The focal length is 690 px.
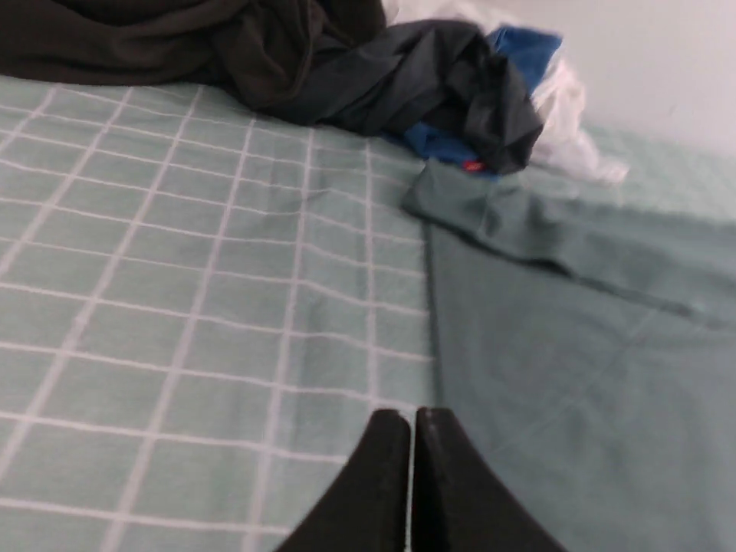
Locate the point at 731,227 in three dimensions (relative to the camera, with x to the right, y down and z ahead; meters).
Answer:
(0.338, -0.045, 0.631)

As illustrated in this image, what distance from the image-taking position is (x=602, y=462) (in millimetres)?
349

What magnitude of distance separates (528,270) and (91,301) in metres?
0.283

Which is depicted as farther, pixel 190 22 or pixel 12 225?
pixel 190 22

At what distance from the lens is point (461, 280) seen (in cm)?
45.1

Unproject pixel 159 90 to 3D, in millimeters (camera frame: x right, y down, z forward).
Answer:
(-169, -151, 579)

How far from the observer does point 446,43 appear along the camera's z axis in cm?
60.7

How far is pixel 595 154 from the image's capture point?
67.9 cm

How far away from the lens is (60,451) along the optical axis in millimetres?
276

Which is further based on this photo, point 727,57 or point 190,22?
point 727,57

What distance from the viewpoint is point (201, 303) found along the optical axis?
0.370 metres

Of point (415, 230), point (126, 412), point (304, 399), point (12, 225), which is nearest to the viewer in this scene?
point (126, 412)

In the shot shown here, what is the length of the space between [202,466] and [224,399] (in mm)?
39

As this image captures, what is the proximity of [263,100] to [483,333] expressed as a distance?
0.279 meters

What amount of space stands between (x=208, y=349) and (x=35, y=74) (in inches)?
12.74

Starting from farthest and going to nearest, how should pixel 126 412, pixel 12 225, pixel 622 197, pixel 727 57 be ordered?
pixel 727 57 > pixel 622 197 > pixel 12 225 > pixel 126 412

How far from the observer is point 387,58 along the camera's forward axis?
57.8 cm

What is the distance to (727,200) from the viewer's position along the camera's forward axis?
0.701 m

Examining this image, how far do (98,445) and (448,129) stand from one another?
1.351 feet

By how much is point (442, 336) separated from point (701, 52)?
1.799ft

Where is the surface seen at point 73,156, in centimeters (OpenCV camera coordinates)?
(-19.1, -7.7, 46.3)

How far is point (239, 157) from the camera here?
0.518 m

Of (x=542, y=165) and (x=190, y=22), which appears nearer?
(x=190, y=22)
